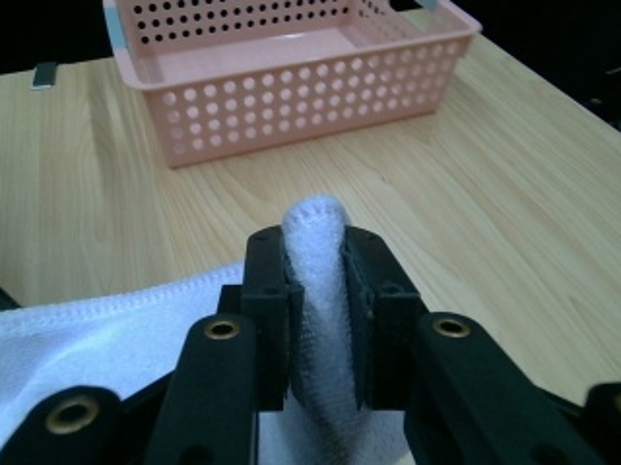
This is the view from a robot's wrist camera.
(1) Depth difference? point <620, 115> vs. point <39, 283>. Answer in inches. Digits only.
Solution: 53.2
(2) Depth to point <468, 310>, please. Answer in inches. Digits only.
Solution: 11.2
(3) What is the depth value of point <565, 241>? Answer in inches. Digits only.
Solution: 12.9
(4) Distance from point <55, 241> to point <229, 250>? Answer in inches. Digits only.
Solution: 5.1
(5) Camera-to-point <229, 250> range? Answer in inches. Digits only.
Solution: 11.8
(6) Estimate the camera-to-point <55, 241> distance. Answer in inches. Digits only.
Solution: 11.6
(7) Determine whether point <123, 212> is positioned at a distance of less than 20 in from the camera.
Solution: Yes
